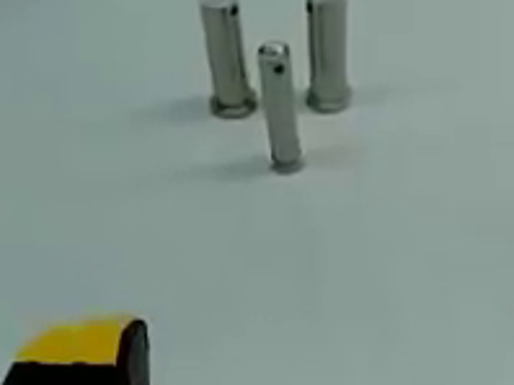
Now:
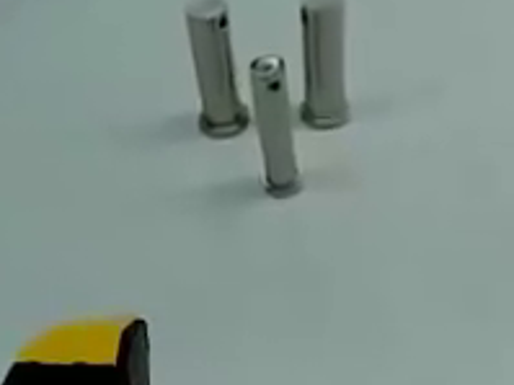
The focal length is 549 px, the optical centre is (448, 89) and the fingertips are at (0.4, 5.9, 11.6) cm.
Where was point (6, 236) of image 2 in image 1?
[24, 215]
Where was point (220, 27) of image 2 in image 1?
[231, 15]
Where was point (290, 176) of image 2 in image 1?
[294, 156]
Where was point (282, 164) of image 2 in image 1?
[287, 145]
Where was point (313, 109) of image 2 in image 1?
[318, 95]
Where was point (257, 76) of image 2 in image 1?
[263, 61]
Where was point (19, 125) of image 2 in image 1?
[38, 108]
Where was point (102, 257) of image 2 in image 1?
[115, 232]
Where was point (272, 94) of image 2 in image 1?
[277, 77]
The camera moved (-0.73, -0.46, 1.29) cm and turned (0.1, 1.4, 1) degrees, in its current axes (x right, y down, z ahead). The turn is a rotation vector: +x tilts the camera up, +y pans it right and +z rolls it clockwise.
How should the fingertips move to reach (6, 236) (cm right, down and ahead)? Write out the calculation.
Same point in image 1: (24, 215)
Lens distortion: too large to triangulate
Estimated depth ~ 17.9 cm
Right of the camera ~ -19.7 cm
Down from the camera ~ 6.5 cm
From the fingertips = (right, down, depth) - fingertips = (-19.7, 6.5, 17.9) - (0.4, 5.9, 11.6) = (-20.1, 0.6, 6.3) cm
If I closed now, would that point be between the fingertips? no
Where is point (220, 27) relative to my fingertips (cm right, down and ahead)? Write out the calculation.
Same point in image 1: (231, 15)
Lens distortion: too large to triangulate
Estimated depth ~ 22.3 cm
Right of the camera ~ -9.9 cm
Down from the camera ~ -2.7 cm
From the fingertips = (right, down, depth) - fingertips = (-9.9, -2.7, 22.3) - (0.4, 5.9, 11.6) = (-10.3, -8.6, 10.7) cm
If I closed now, would that point be between the fingertips? no
